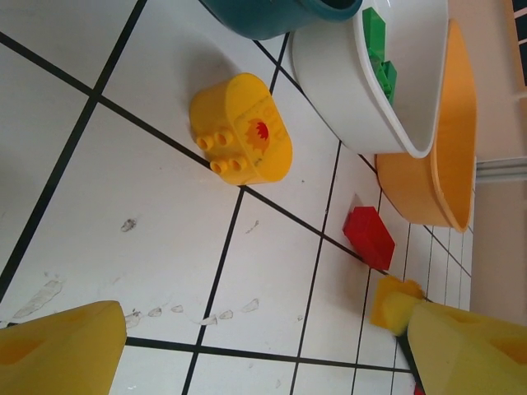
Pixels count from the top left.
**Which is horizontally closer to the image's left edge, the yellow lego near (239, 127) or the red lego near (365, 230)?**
the yellow lego

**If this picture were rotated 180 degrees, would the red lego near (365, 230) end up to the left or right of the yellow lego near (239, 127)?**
left

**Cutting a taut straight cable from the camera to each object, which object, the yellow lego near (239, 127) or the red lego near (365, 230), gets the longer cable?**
the red lego

